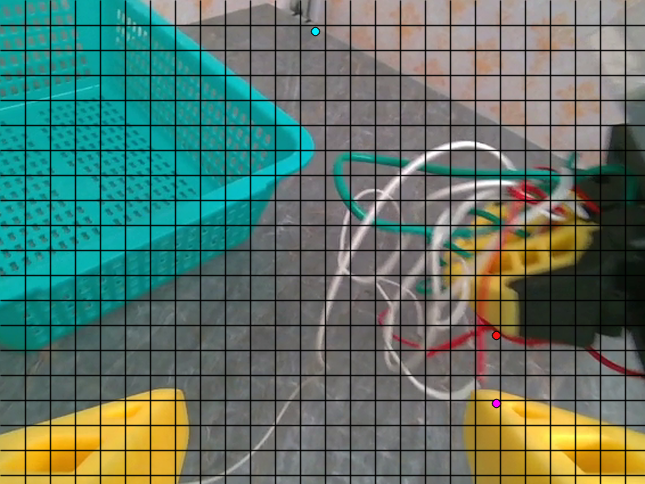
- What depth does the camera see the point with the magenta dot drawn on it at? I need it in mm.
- 82mm.
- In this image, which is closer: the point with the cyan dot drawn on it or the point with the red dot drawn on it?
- The point with the red dot drawn on it is closest.
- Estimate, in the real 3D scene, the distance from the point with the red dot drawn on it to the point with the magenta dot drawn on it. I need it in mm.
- About 310mm, straight-line.
